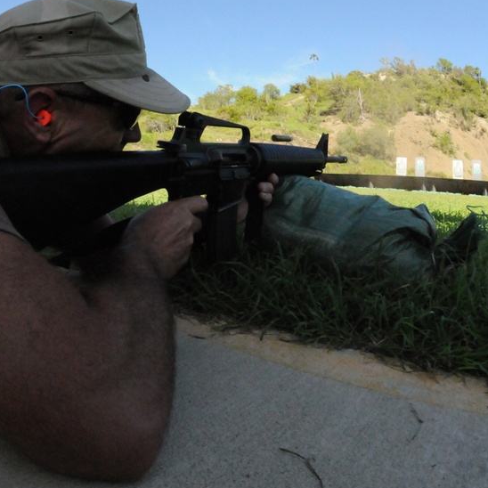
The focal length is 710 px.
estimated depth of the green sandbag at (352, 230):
138.0 centimeters
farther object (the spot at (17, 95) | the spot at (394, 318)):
the spot at (394, 318)
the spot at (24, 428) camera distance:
78.3 centimeters
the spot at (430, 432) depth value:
93.8 centimeters
